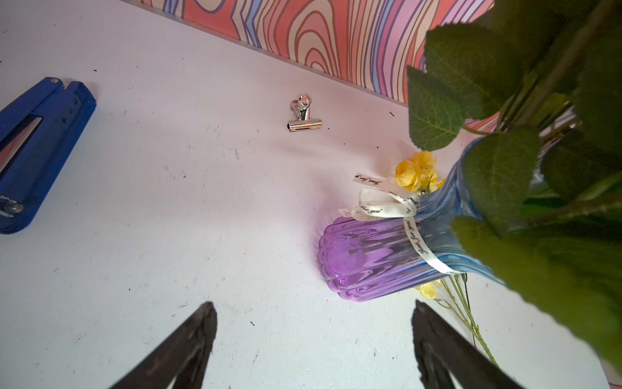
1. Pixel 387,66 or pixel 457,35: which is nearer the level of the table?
Pixel 387,66.
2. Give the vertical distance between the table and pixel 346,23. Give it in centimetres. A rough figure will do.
Approximately 8 centimeters.
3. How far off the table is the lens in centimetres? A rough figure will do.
Approximately 29 centimeters.
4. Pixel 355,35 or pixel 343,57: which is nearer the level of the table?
Pixel 343,57.
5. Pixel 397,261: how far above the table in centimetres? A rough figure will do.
Approximately 13 centimeters.
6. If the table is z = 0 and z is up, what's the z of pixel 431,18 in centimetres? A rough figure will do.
Approximately 15 centimeters.
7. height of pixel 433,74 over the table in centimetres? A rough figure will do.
Approximately 24 centimeters.
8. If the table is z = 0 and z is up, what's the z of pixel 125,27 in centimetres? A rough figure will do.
Approximately 0 centimeters.
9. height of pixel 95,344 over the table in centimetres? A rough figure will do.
Approximately 0 centimeters.
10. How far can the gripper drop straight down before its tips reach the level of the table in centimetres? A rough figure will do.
Approximately 19 centimeters.
